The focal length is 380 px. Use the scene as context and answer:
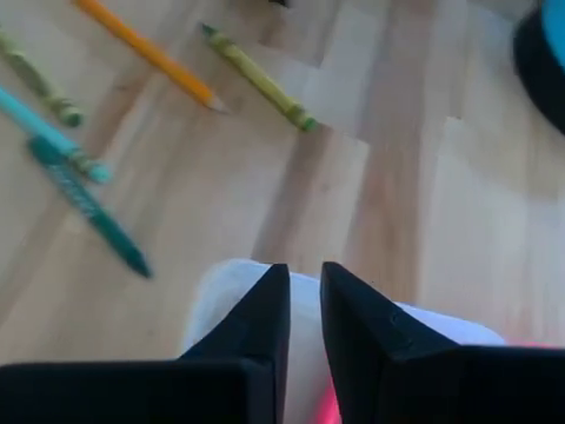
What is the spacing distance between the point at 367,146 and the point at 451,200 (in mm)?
59

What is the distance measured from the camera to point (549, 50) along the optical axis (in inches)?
10.69

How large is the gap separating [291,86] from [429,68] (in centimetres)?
10.5

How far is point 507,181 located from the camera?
0.249m

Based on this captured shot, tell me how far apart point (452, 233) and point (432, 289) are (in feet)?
0.122

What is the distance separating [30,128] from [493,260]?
10.10 inches

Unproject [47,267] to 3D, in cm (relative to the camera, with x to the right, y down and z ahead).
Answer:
(-10.3, 2.4, 16.0)

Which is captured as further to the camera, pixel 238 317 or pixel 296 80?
pixel 296 80

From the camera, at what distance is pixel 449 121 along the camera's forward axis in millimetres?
255

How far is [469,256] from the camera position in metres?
0.220

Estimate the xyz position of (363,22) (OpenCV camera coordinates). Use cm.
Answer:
(5.6, -13.2, 26.9)

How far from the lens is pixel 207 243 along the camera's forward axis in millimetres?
183

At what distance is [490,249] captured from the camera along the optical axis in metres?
0.226

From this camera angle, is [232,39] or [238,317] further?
[232,39]

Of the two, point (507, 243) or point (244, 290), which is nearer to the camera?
point (244, 290)

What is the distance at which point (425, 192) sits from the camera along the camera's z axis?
0.749 ft

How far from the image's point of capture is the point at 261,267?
185 millimetres
